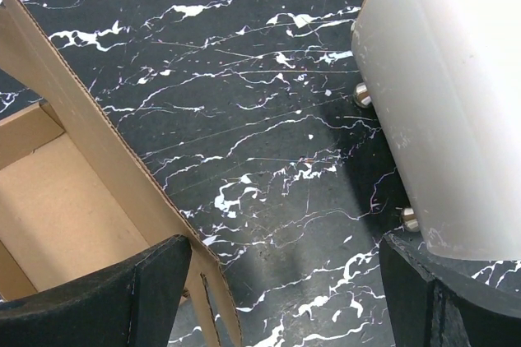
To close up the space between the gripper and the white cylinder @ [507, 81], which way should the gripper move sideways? right
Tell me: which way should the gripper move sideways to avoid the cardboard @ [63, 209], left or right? right
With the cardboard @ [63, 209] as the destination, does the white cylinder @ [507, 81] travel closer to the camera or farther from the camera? farther
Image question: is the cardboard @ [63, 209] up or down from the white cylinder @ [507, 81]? down
